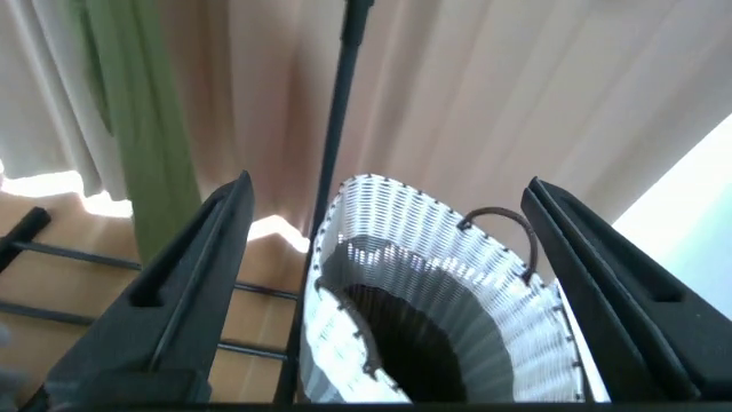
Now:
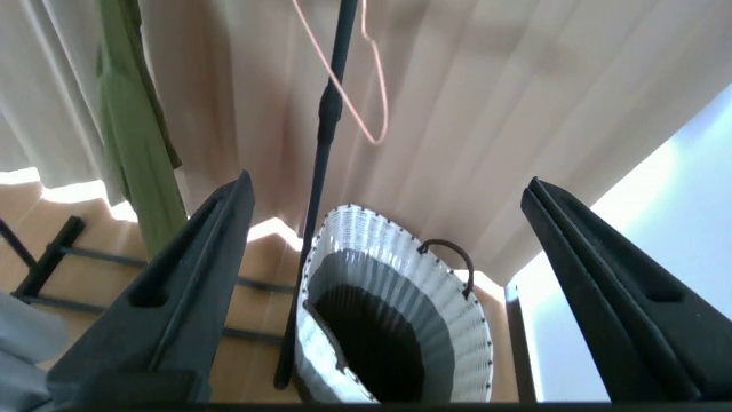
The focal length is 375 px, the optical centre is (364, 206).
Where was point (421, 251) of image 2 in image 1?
[463, 227]
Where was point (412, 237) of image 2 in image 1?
[450, 210]
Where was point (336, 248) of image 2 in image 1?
[352, 234]
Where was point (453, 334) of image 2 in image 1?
[508, 336]
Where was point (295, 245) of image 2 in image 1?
[299, 246]
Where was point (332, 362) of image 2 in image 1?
[357, 363]
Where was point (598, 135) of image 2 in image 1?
[672, 85]
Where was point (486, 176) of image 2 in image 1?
[528, 150]
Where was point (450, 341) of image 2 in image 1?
[503, 346]
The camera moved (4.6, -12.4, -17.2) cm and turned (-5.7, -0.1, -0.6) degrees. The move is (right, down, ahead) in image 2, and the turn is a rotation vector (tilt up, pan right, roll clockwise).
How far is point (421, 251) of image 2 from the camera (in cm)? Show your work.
Match in image 1: (463, 227)
Lens distortion: small
Corrected for the turn = (463, 227) rotated by (5.7, 0.1, 0.6) degrees = (464, 191)
Disparity in y = 191 - 251 = -60 px
Pixels from centre = 191 - 206 = -15 px
Depth = (focal length * move down - pixels from centre * move ahead) / disparity = (375 * (-12.4) - (-15) * (-17.2)) / (-60) = (-4650 - 258) / (-60) = -4908 / (-60) = 81.8 cm
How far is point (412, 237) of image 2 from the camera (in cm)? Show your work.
Match in image 1: (450, 210)
Lens distortion: small
Corrected for the turn = (450, 210) rotated by (5.7, 0.1, 0.6) degrees = (451, 174)
Disparity in y = 174 - 237 = -63 px
Pixels from centre = 174 - 206 = -32 px
Depth = (focal length * move down - pixels from centre * move ahead) / disparity = (375 * (-12.4) - (-32) * (-17.2)) / (-63) = (-4650 - 550.4) / (-63) = -5200.4 / (-63) = 82.5 cm
